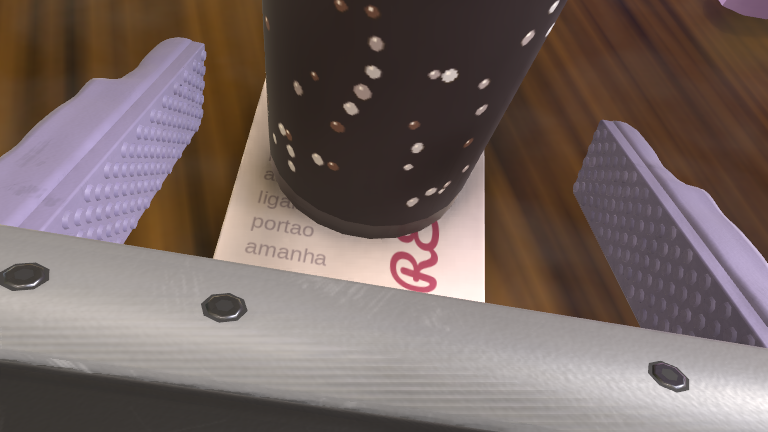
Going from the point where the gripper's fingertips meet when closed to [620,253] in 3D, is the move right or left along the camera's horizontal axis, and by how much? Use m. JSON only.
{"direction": "right", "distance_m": 0.053}

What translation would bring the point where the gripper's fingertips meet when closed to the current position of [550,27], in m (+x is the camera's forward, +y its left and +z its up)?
(0.001, -0.043, 0.027)

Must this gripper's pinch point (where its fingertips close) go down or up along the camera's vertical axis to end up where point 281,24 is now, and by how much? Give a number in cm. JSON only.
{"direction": "up", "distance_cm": 2.7}

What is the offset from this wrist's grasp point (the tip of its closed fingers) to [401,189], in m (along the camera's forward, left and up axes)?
(0.034, -0.001, -0.018)

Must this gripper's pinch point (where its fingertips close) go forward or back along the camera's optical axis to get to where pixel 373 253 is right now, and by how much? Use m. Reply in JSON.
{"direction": "forward", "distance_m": 0.058}

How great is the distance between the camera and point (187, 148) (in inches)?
10.62

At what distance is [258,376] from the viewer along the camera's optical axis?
6.2 cm

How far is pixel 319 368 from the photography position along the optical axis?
0.210 feet

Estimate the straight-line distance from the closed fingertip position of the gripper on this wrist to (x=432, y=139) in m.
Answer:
0.016

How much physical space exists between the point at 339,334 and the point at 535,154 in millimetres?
249

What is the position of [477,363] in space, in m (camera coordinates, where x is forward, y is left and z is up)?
(0.069, -0.010, -0.016)

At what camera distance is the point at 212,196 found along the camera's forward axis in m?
0.258

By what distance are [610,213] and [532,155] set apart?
14.0cm

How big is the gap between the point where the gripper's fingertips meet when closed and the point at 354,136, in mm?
18

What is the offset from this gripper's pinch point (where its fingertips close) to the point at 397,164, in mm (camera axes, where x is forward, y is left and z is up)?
(21, 0, -11)

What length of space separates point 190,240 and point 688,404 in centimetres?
20.5

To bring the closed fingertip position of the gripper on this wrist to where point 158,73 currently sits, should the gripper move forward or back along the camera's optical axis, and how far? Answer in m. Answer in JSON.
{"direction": "back", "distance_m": 0.036}

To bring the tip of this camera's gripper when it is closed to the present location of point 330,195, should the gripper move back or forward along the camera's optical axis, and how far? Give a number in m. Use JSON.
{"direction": "forward", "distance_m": 0.042}

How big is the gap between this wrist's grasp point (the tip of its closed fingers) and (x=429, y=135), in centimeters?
1.4

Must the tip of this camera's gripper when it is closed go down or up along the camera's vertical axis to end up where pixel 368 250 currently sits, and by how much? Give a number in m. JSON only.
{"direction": "down", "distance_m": 0.040}
